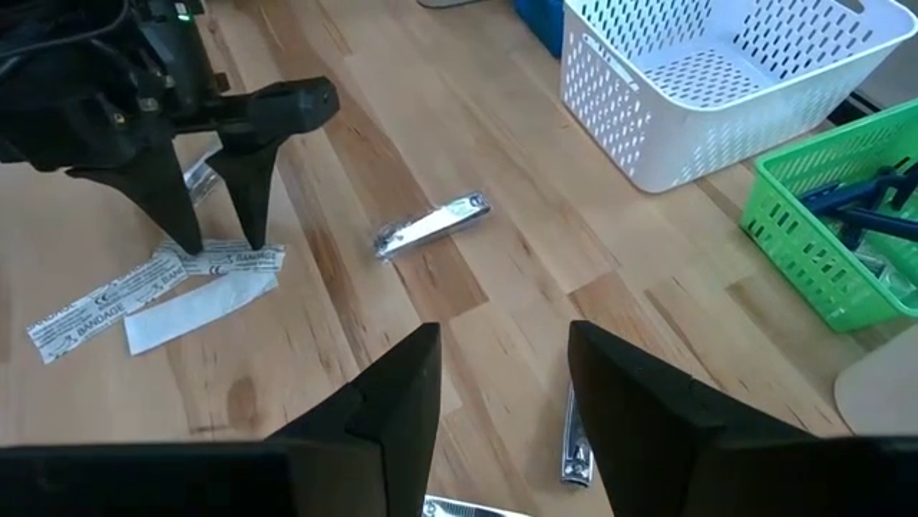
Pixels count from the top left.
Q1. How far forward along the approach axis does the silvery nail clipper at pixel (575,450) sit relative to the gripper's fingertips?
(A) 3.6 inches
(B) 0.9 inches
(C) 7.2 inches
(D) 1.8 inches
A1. A

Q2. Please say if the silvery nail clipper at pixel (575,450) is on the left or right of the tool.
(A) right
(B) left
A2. A

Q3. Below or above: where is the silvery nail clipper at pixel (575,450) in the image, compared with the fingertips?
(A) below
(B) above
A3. A

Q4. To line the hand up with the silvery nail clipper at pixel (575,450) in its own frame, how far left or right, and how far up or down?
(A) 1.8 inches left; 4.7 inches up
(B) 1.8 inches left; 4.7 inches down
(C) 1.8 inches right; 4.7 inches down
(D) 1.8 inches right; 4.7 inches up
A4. C

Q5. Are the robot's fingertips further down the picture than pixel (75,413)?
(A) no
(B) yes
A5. A

